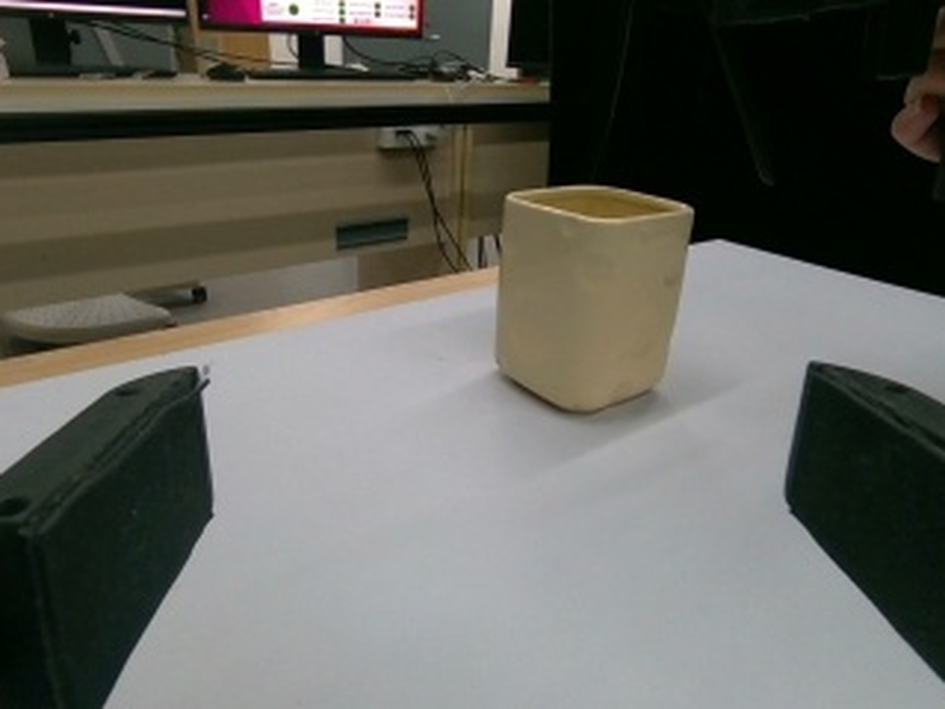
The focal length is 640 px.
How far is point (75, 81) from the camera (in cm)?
121.5
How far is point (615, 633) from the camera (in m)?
0.223
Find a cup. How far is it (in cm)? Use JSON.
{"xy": [595, 258], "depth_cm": 31.6}
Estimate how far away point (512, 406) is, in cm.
36.7
